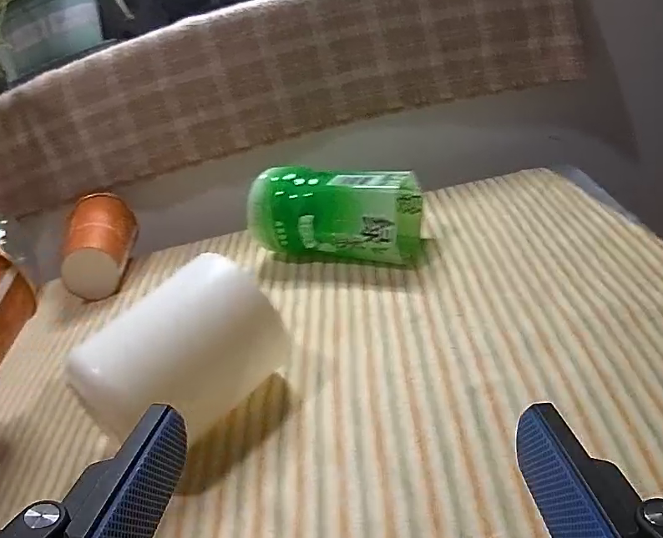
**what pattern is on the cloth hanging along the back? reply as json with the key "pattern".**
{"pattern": "plaid"}

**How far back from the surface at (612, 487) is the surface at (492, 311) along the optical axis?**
about 20.5 cm

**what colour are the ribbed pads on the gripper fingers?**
they're blue.

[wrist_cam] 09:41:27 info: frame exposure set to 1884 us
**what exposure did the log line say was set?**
it was set to 1884 us.

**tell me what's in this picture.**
a gripper is reaching over a striped cloth with a white container, a green see-through container and some orange-brown cup-like items lying on it, with a checked cloth behind.

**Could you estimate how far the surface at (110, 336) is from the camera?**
about 21.6 cm

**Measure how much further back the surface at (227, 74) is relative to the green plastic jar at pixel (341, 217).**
about 9.1 cm

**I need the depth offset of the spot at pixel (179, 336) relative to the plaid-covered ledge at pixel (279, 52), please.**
about -20.3 cm

